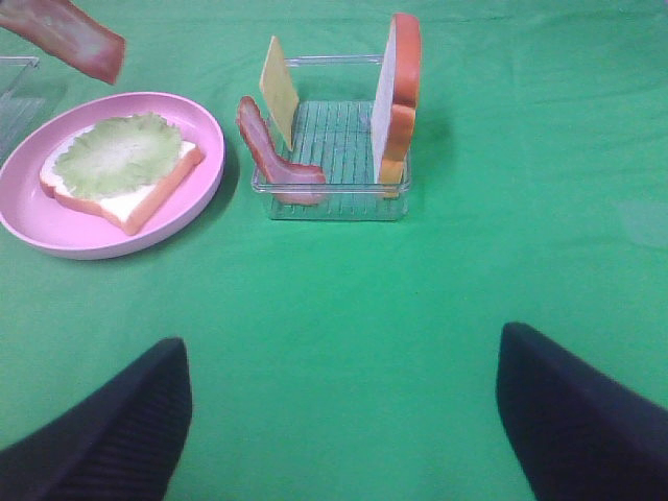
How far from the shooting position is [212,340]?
0.39 m

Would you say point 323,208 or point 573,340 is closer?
point 573,340

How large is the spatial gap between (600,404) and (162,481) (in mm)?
81

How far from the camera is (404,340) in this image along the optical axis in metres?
0.38

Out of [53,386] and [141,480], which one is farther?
[53,386]

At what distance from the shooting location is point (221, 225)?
18.35 inches

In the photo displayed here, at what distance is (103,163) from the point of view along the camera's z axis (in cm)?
49.0

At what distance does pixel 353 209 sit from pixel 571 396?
1.232ft

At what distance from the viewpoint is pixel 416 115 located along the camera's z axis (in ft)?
1.80

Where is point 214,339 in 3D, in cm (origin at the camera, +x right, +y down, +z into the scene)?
(-9.0, 8.1, 39.4)

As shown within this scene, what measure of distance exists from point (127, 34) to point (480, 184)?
503 millimetres

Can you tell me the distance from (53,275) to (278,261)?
0.19m

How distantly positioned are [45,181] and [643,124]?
573 millimetres

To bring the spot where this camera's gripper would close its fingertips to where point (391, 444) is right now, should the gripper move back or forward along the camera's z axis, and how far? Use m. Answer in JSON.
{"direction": "forward", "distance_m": 0.221}

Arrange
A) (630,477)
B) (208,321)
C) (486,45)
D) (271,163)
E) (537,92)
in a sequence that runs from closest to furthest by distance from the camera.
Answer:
(630,477), (208,321), (271,163), (537,92), (486,45)

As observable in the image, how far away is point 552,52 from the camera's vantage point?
0.60 meters

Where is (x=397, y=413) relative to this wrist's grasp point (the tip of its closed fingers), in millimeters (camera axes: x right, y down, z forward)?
(37, 82, 233)

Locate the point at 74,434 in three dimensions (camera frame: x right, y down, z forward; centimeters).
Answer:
(-3.9, 3.0, 7.9)

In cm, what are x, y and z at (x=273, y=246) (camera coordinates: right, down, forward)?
(-5.2, 1.2, 44.7)

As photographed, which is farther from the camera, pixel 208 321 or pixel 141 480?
pixel 208 321

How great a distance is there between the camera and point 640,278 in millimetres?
405

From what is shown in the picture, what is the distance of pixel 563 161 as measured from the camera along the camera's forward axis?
0.49m

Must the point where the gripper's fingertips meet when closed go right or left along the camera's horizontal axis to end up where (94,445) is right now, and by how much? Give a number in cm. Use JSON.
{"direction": "left", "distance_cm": 4.0}

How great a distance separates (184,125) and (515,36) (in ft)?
1.32

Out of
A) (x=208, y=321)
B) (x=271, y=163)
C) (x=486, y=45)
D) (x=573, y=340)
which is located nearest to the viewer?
(x=573, y=340)

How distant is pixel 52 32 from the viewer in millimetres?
383

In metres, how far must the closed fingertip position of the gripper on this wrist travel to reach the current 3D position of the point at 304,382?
0.26
